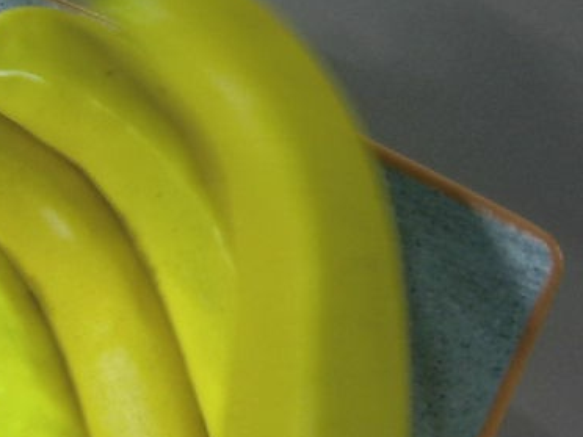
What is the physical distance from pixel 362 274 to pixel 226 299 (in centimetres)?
4.3

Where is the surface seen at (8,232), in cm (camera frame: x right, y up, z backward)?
(-8.0, -0.4, -20.1)

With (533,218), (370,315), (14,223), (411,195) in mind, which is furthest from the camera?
(533,218)

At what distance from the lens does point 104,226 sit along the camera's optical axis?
200mm

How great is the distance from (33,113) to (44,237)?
0.114ft

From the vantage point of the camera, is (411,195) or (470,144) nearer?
(411,195)

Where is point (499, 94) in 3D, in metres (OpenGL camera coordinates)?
(0.080, 0.048, -0.287)

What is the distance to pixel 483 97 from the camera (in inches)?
11.31

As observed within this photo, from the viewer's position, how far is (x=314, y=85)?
0.175m

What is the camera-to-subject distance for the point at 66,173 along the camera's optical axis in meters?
0.201

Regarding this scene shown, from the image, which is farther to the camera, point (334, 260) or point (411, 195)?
point (411, 195)

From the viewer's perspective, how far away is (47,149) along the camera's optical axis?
201 millimetres

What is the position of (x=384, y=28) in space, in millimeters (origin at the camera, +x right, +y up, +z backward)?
(38, 78, -297)

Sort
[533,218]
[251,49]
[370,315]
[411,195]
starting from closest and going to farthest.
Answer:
1. [370,315]
2. [251,49]
3. [411,195]
4. [533,218]

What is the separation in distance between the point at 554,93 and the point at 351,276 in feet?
0.567

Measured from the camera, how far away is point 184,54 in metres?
0.178

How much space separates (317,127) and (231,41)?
33mm

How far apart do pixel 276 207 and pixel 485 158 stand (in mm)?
148

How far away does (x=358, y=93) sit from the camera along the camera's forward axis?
293 millimetres

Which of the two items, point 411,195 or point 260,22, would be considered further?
point 411,195

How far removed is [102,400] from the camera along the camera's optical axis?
0.196m

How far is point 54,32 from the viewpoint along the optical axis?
190mm

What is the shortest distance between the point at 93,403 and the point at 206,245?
0.056 m
